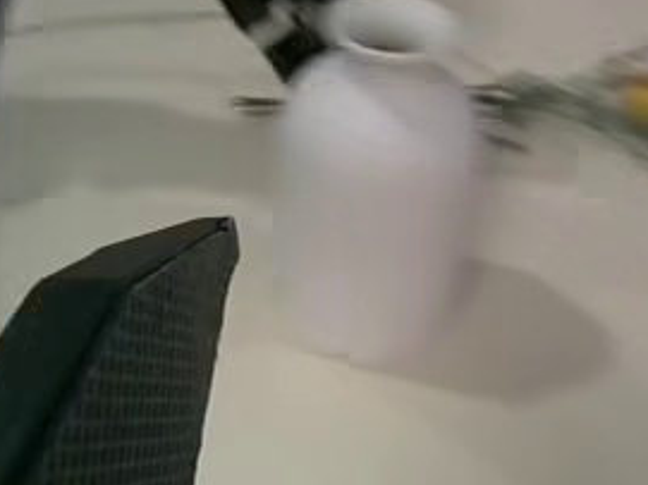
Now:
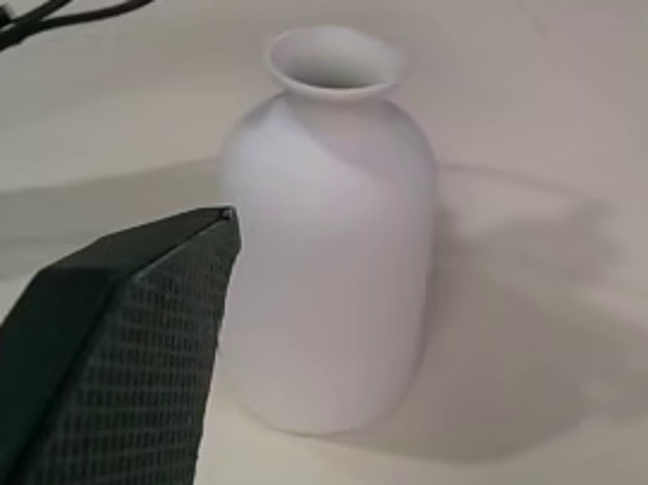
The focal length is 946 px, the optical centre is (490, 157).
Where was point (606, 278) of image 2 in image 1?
[639, 239]
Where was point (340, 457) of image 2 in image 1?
[375, 382]
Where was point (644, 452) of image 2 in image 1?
out of view
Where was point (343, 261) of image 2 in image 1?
[385, 207]
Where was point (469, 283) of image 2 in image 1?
[509, 234]
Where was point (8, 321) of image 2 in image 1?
on the gripper
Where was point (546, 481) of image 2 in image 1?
[560, 420]
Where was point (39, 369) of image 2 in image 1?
on the gripper
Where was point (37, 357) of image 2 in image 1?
on the gripper
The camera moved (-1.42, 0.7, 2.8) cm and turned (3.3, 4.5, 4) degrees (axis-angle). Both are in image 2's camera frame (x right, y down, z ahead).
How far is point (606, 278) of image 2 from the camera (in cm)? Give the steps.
Match in image 1: (639, 239)
Lens distortion: small
Without the rotation = (639, 239) rotated by (-3.3, -4.5, -4) degrees = (572, 285)
Disparity in x = 572 - 606 = -34 px
Pixels from centre = 572 - 490 = 82 px
Depth = (focal length · move right - pixels from centre · move ahead) / disparity = (946 · (-1.42) - 82 · 2.8) / (-34) = (-1343.32 - 229.6) / (-34) = -1572.92 / (-34) = 46.3 cm
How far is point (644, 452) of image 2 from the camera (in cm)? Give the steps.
Match in image 1: out of view, so can't triangulate
Depth by eye ≈ 37.5 cm
